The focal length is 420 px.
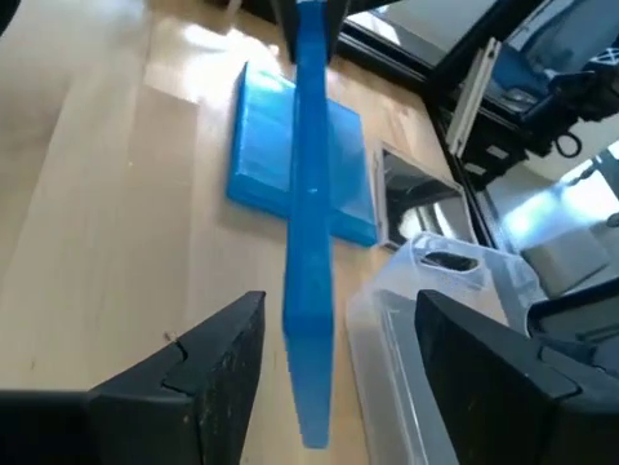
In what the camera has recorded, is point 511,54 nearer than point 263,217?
No

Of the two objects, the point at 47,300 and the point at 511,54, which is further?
the point at 511,54

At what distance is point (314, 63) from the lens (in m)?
0.177

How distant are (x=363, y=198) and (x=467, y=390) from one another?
30.4cm

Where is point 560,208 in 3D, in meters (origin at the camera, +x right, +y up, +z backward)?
(1.762, 0.168, -3.009)

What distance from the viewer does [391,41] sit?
0.589 meters

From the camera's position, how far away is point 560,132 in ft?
2.333

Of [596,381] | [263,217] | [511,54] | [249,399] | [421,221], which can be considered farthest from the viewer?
[511,54]

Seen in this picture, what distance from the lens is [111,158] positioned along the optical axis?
273mm

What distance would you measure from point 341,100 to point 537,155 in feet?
1.474

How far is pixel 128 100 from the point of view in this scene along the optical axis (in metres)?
0.309

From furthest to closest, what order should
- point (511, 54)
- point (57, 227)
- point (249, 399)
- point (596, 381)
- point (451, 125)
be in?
point (511, 54) → point (451, 125) → point (57, 227) → point (249, 399) → point (596, 381)

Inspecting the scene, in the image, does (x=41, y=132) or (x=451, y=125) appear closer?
(x=41, y=132)

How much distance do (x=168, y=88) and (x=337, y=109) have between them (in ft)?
0.583

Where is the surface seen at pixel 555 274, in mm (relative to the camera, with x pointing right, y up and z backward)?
(418, -72, -728)

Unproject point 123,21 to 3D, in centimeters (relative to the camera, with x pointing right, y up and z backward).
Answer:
(-16.2, 18.3, -35.4)

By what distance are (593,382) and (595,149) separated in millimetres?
3489

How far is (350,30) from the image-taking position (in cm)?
54.9

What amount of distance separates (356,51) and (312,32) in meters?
0.385

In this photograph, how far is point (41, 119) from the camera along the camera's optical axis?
0.850ft

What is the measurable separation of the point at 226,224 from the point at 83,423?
0.268 metres

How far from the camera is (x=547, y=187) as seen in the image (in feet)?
10.231

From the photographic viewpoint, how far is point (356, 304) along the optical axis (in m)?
0.311
